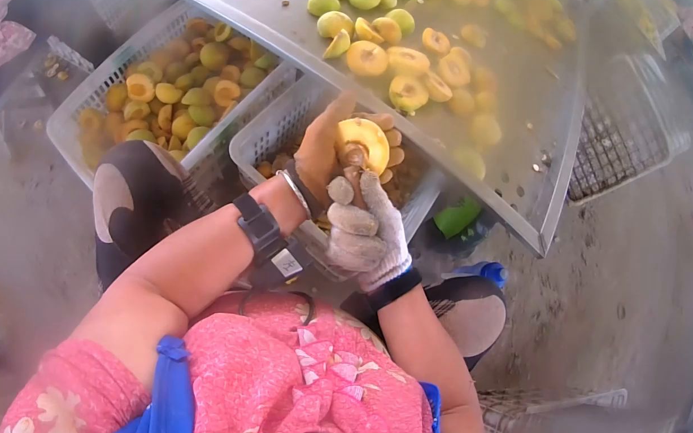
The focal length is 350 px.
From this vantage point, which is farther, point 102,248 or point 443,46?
point 443,46

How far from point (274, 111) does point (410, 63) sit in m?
0.284

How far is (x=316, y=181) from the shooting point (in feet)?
1.271

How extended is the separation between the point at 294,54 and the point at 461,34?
0.403 meters

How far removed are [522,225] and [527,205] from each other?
10.7cm

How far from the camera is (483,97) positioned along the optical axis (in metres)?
0.590

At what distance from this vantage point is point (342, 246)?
38.0 centimetres

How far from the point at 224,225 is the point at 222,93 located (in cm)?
45.9

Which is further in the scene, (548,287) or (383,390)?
(548,287)

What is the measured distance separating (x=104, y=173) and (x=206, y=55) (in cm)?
43.7

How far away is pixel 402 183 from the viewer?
0.869 m

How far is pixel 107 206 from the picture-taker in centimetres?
36.6

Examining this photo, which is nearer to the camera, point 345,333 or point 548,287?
point 345,333

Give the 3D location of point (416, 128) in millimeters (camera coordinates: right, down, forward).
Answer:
(101, -122, 475)

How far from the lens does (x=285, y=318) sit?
354 mm

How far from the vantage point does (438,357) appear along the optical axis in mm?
362

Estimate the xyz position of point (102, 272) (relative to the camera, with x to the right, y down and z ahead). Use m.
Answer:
(-0.322, 0.082, 0.374)

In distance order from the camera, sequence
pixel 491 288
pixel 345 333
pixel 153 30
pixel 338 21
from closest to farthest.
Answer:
pixel 345 333 → pixel 491 288 → pixel 338 21 → pixel 153 30

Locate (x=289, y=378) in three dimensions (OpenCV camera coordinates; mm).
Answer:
(-37, 116, 226)

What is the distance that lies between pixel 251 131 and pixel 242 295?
368mm

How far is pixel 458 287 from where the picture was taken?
0.491 m

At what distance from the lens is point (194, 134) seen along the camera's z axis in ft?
2.132

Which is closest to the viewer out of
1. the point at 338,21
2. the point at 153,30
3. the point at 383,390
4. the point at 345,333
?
the point at 383,390
